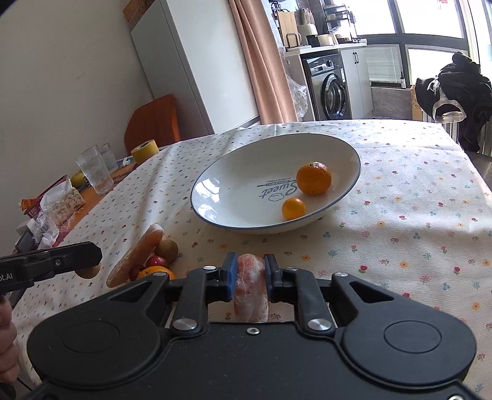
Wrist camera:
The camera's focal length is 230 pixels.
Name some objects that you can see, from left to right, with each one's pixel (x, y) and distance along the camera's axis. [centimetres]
1. brown round fruit: [90, 272], 15.0 cm
2. clear drinking glass: [91, 162], 48.6 cm
3. clear drinking glass: [110, 162], 67.6 cm
4. red round fruit: [133, 272], 20.9 cm
5. yellow tape roll: [143, 152], 58.6 cm
6. red round fruit: [154, 260], 21.5 cm
7. brown wooden chair: [156, 120], 115.1 cm
8. brown round fruit: [168, 249], 23.4 cm
9. white bowl: [245, 190], 30.8 cm
10. pink curtain: [274, 101], 120.2 cm
11. wooden cutting board: [287, 25], 129.3 cm
12. orange fruit: [293, 208], 22.2 cm
13. orange fruit: [313, 178], 24.1 cm
14. black washing machine: [325, 77], 155.0 cm

